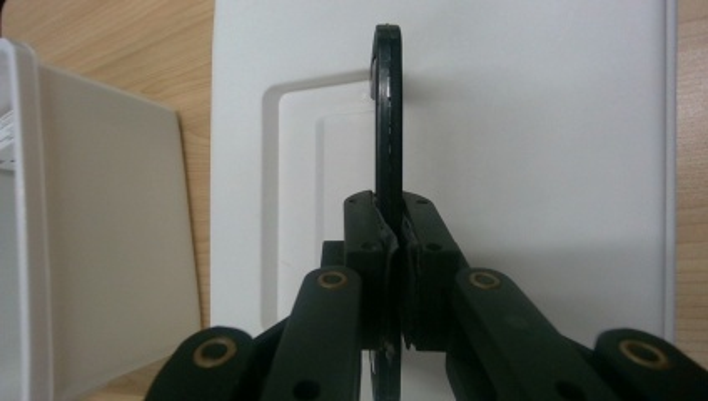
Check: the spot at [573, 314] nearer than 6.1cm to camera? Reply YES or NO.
NO
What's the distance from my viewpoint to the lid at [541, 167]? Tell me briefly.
I'd estimate 15.9cm.
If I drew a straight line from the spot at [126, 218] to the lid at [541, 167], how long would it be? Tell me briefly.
About 27.4cm.
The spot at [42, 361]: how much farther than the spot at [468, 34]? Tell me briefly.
The spot at [42, 361] is 3.0cm farther back.
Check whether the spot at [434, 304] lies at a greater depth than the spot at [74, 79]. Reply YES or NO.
NO
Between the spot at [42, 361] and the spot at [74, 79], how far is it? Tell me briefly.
They're about 18.4cm apart.
